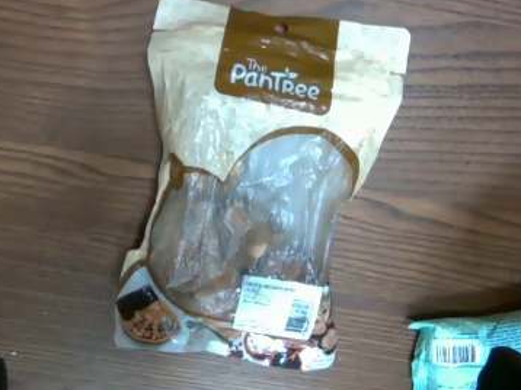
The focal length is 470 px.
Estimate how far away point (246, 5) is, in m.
0.303
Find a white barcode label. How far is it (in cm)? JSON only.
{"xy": [451, 351], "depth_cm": 30.9}
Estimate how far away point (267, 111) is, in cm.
27.8
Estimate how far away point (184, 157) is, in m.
0.278
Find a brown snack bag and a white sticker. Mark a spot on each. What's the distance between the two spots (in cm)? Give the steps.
Brown snack bag: pixel (277, 86), depth ~ 27.9 cm
White sticker: pixel (277, 307), depth ~ 28.9 cm
Difference in the image plane ~ 13.2 cm
Depth difference = 28.9 - 27.9 = 1.0 cm
Total distance = sqrt(difference in the image plane**2 + depth difference**2) = sqrt(13.2**2 + 1.0**2) = 13.2 cm
